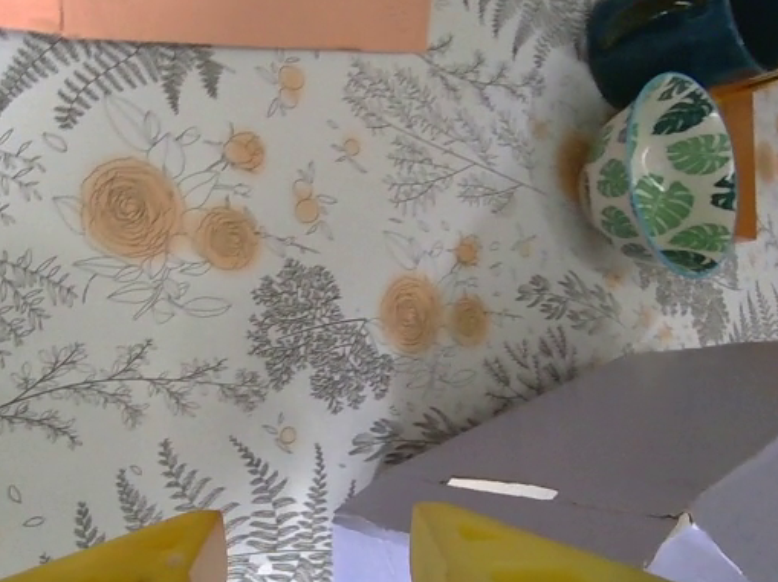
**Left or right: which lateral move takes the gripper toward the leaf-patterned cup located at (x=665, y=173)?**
right

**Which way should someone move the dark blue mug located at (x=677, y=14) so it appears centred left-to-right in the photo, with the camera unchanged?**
left

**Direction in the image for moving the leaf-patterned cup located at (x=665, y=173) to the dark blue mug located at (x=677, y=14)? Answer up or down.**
up

